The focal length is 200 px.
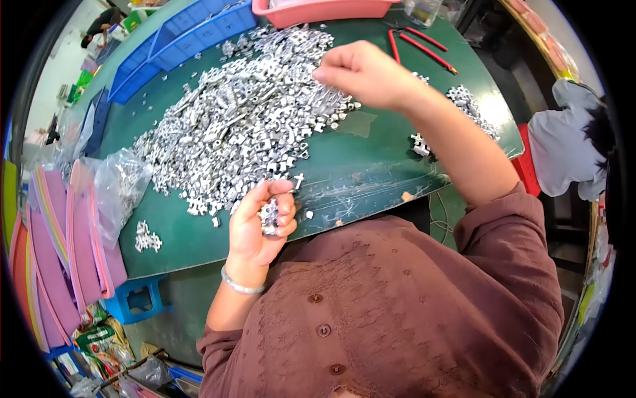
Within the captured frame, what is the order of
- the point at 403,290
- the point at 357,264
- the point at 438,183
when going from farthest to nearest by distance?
1. the point at 438,183
2. the point at 357,264
3. the point at 403,290

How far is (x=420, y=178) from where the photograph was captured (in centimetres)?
28.1

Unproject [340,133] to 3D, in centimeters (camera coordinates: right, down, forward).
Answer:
(4.5, -10.0, 29.8)

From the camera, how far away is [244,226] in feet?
0.719

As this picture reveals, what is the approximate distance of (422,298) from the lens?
14.4cm

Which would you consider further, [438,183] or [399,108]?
[438,183]

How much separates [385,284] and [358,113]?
0.815 ft

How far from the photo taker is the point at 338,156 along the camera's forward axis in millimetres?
298

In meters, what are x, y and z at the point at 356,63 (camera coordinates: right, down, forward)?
(0.043, -0.130, 0.160)

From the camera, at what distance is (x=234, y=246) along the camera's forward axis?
0.223m

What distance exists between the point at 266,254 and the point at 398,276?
0.515ft

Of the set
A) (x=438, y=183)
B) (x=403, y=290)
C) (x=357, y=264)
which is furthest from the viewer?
(x=438, y=183)

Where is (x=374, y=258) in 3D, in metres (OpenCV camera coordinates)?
(0.068, 0.063, 0.204)

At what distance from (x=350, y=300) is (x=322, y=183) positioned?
0.175m

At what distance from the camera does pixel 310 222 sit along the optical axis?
0.984 feet

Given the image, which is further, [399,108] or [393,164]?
[393,164]

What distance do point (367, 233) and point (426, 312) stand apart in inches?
5.24

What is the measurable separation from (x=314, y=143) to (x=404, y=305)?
24.8 cm

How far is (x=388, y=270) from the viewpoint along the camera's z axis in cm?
18.4

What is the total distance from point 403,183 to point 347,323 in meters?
0.213

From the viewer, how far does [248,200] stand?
0.737ft

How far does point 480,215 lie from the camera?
175mm

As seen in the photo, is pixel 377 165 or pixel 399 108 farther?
pixel 377 165
